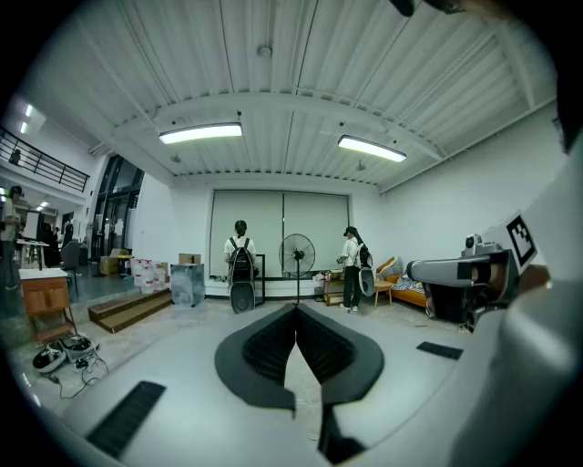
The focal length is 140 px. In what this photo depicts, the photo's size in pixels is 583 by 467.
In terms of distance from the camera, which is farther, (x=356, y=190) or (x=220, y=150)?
(x=356, y=190)

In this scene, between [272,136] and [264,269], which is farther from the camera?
[264,269]

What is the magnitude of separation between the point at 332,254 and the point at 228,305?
2737 mm

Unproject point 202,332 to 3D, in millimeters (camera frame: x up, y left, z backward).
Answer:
(-1379, 1285, -1501)

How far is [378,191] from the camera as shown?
365.1 centimetres

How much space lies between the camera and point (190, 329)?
1.49m

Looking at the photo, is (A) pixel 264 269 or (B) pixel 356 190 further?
(B) pixel 356 190

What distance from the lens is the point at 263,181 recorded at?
127.34 inches

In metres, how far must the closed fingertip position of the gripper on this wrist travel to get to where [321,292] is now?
3.41

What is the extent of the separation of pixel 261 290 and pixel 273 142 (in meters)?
2.97

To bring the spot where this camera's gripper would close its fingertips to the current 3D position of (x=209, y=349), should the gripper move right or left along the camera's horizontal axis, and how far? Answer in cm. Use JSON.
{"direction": "left", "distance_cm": 99.1}

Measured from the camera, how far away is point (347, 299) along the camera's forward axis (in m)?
2.33

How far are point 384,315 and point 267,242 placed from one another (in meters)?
2.91

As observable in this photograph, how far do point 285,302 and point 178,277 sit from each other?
2.30m

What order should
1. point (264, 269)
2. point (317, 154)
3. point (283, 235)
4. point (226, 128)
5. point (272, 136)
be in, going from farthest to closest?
point (283, 235) → point (264, 269) → point (317, 154) → point (272, 136) → point (226, 128)

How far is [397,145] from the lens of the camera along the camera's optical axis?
1939mm

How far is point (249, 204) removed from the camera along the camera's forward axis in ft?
11.13

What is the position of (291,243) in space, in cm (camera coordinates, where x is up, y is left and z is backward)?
(-18.1, 5.6, -266.1)

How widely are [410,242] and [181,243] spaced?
5.55m

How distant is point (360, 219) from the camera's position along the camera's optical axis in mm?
3508

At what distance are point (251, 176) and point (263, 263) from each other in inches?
82.86

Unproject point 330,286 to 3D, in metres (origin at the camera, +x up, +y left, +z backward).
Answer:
(-1.151, -0.797, -2.894)

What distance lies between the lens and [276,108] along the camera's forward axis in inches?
55.13

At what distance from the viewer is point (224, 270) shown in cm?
310.9

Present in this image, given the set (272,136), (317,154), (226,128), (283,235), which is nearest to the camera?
(226,128)

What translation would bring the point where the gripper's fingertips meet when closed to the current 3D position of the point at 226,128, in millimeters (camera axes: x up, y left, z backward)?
(1373, 844, -1255)

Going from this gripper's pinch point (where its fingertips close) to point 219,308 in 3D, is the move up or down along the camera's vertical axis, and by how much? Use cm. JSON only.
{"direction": "down", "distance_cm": 140.5}
